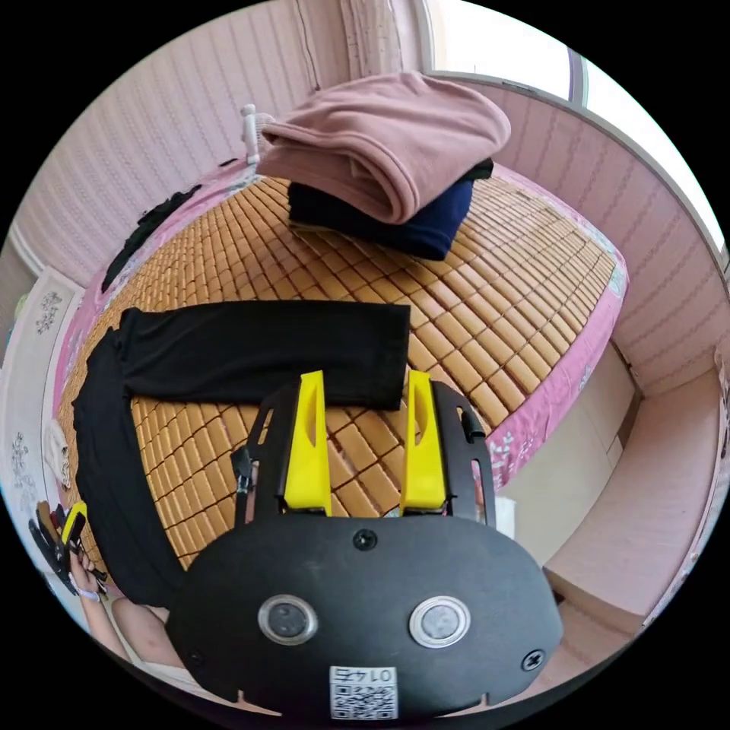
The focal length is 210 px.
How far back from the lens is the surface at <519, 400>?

0.185 m.

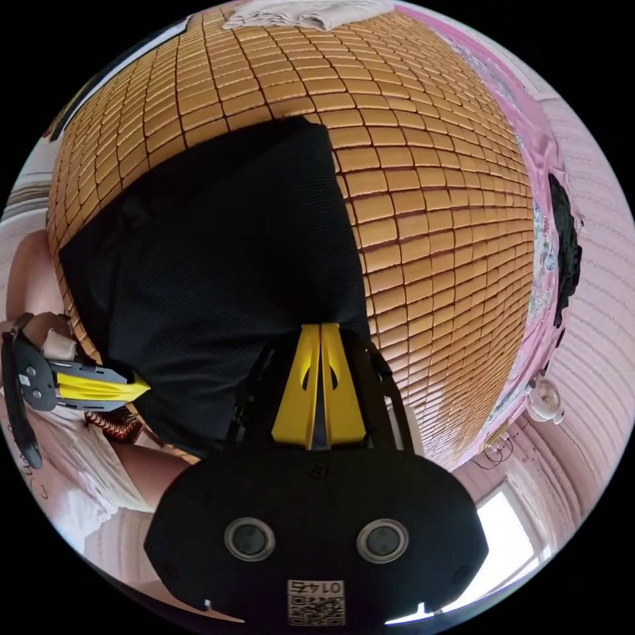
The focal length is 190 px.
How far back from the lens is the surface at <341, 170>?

0.115 m.

